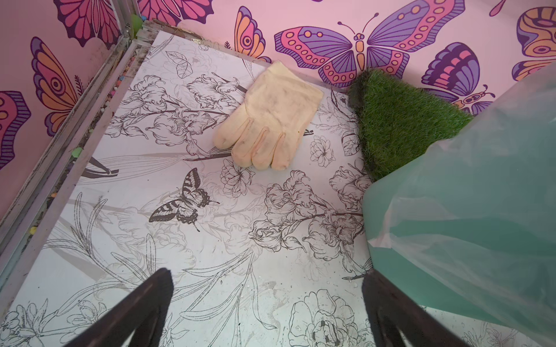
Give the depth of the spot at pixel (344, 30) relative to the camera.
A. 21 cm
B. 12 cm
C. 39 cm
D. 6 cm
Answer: C.
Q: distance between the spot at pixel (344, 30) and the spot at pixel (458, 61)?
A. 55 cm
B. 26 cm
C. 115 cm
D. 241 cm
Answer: B.
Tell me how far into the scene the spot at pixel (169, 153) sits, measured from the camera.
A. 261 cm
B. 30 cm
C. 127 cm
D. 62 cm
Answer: B.
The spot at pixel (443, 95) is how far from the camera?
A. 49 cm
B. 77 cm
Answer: A.
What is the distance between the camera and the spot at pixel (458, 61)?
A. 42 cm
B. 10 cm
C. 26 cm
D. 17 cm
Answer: A.
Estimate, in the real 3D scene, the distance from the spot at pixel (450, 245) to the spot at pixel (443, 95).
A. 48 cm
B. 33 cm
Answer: A.
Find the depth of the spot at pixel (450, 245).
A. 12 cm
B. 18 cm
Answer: B.
